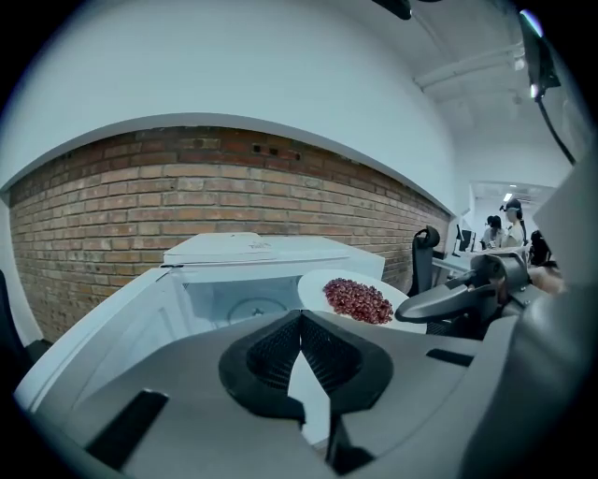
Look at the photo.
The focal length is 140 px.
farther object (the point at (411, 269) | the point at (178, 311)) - the point at (411, 269)
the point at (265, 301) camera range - 44.7 cm
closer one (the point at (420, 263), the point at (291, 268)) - the point at (291, 268)
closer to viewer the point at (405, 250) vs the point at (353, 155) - the point at (353, 155)
